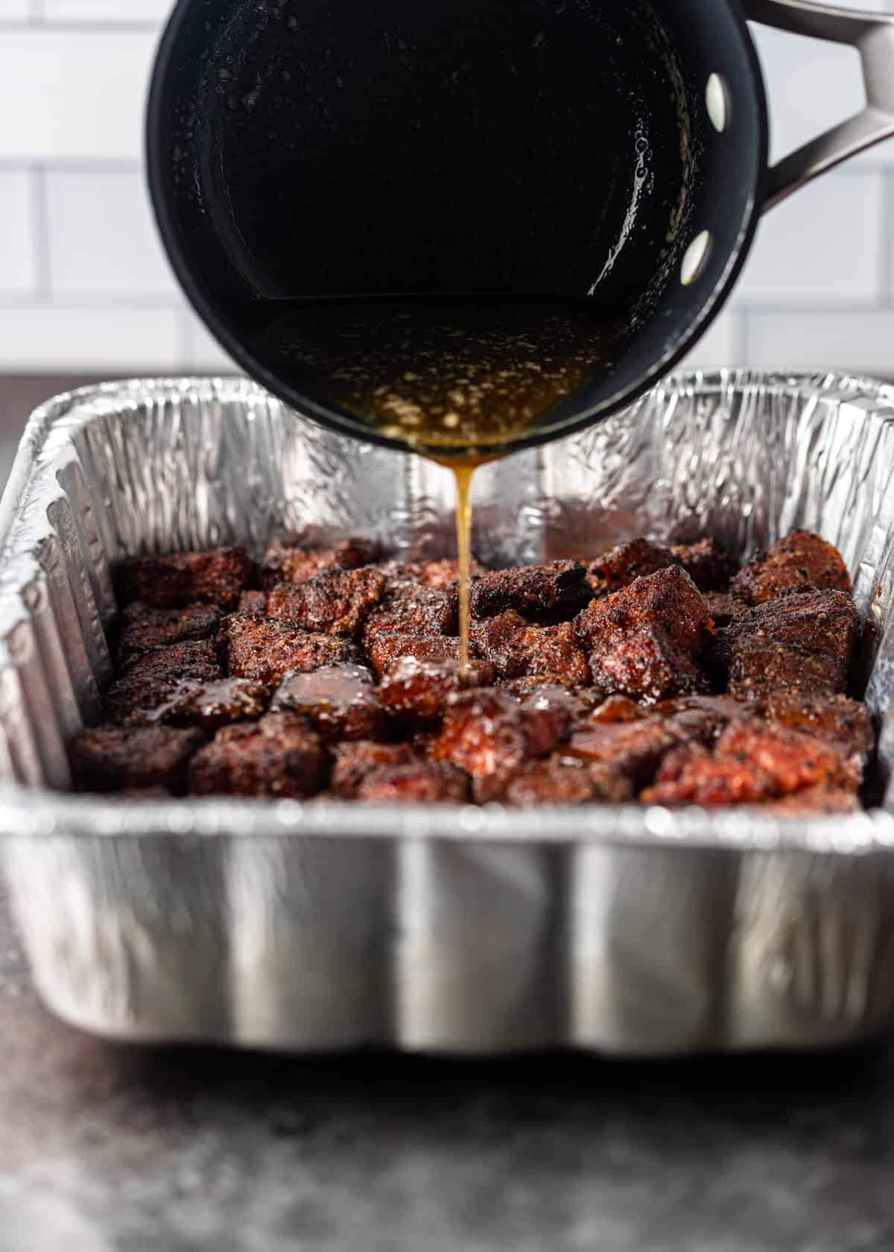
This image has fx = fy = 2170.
What's the distance to the pork belly burnt end at (262, 760) from the camera position, in millimeters? -> 632 millimeters.
